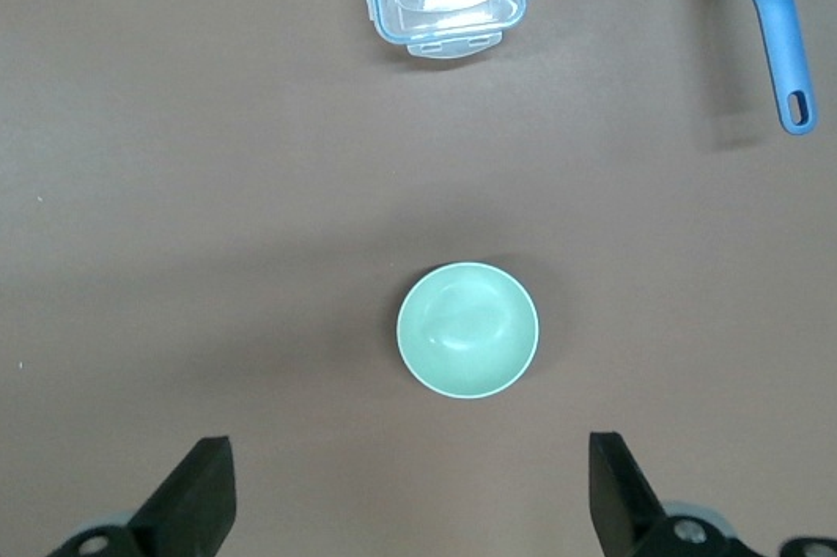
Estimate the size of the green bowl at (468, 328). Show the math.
True span ≈ 13.9 cm
Edge pixels: (397, 330), (537, 330)
Apparent span = 537 − 397 = 140 px
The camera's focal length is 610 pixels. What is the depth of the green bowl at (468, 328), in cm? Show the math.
Distance from the camera = focal length × true span ÷ apparent span = 610 × 13.9 ÷ 140 = 60.6 cm
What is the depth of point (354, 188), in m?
0.608
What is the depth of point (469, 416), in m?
0.644
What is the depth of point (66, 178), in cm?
60.5
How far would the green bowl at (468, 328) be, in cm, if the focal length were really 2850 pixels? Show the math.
Distance from the camera = focal length × true span ÷ apparent span = 2850 × 13.9 ÷ 140 = 283.0 cm
